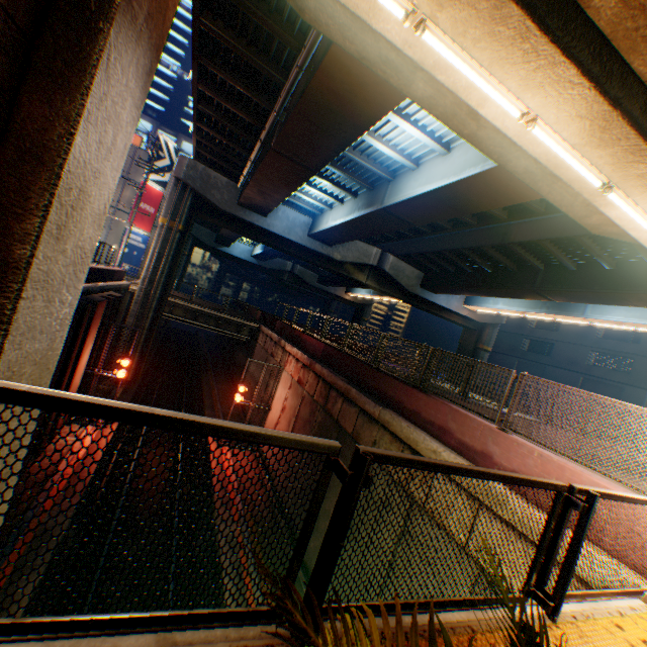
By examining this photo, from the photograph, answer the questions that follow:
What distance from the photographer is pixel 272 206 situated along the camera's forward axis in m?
20.3

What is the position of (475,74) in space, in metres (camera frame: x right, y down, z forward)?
(2.31, -3.79, 4.92)

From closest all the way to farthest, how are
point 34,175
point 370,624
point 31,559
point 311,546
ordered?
point 370,624
point 34,175
point 31,559
point 311,546

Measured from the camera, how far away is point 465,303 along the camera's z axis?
100 ft

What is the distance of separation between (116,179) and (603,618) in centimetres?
688

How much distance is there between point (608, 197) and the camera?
668 centimetres

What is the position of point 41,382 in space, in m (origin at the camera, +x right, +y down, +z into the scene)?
(-3.11, 0.65, 3.57)

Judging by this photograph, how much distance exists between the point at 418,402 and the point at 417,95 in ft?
23.3

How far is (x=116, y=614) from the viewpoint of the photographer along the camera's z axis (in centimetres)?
170

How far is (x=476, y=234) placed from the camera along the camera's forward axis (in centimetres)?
1980

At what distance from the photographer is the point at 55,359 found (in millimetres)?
3740

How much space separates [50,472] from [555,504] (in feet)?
48.8

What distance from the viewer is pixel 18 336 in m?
2.67

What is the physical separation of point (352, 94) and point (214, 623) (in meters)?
10.1

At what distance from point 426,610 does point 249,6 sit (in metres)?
12.5

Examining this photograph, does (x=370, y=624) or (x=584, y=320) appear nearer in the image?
(x=370, y=624)

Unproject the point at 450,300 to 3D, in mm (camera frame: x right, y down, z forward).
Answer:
(11882, -2130, 30297)

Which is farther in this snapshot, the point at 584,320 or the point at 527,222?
the point at 584,320

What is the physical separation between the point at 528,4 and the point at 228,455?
18193 millimetres

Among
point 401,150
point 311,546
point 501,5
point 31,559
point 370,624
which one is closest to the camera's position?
point 370,624

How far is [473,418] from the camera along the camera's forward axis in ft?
23.3

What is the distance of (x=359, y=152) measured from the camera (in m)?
13.9
